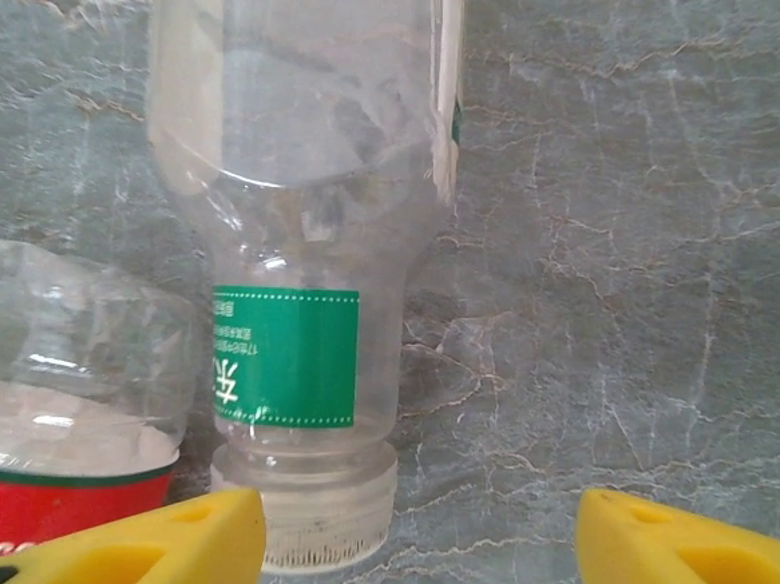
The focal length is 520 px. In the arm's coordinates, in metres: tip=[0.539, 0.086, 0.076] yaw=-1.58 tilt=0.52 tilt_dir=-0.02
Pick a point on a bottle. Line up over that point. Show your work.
Bottle: at (301, 120)
Going straight down, the gripper lands at: (419, 454)
Offset right in the picture ≈ -0.022 m
Offset up in the picture ≈ 0.070 m
Picture right, in the arm's axes = (cos(yaw), sin(yaw)) = (cos(-1.58), sin(-1.58)) = (-0.009, -1.000)
Picture up, in the arm's axes = (-sin(yaw), cos(yaw)) = (1.000, -0.009)
Move = offset right × picture right + offset up × picture up = -0.022 × (-0.009, -1.000) + 0.070 × (1.000, -0.009) = (0.070, 0.021) m
Goal = tip + move = (0.539, 0.086) + (0.070, 0.021) = (0.609, 0.107) m
Length of the move = √(0.070² + 0.021²) = 0.073 m
Already lined up (within 0.02 m)? 0.073 ≥ 0.02, so no
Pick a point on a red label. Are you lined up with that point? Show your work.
Red label: at (31, 511)
Going straight down, the gripper lands at: (419, 454)
Offset right in the picture ≈ -0.071 m
Offset up in the picture ≈ -0.001 m
Picture right, in the arm's axes = (cos(yaw), sin(yaw)) = (cos(-1.58), sin(-1.58)) = (-0.009, -1.000)
Picture up, in the arm's axes = (-sin(yaw), cos(yaw)) = (1.000, -0.009)
Move = offset right × picture right + offset up × picture up = -0.071 × (-0.009, -1.000) + (-0.001) × (1.000, -0.009) = (0.000, 0.071) m
Goal = tip + move = (0.539, 0.086) + (0.000, 0.071) = (0.539, 0.157) m
Length of the move = √(0.000² + 0.071²) = 0.071 m
Lined up (within 0.02 m)? 0.071 ≥ 0.02, so no
